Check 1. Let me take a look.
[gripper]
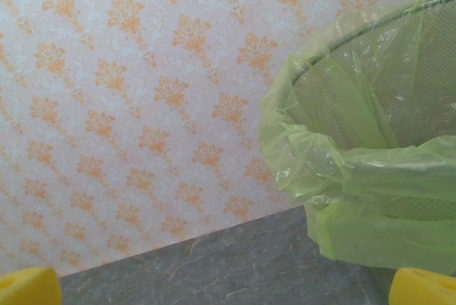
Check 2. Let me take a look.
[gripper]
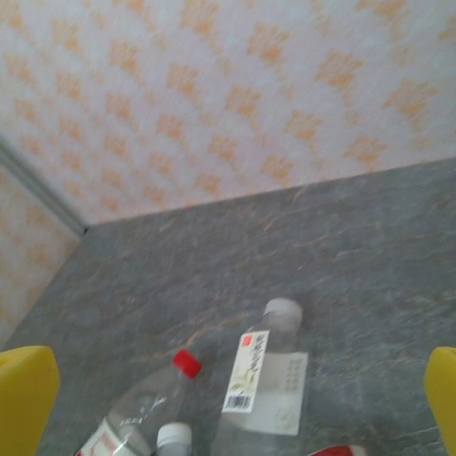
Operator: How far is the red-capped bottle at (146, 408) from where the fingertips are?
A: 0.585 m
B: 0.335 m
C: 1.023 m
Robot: B
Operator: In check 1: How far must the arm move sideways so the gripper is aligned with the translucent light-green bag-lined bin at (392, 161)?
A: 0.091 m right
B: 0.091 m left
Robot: A
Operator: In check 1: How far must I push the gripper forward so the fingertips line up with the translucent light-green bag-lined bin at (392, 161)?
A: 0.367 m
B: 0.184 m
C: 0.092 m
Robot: C
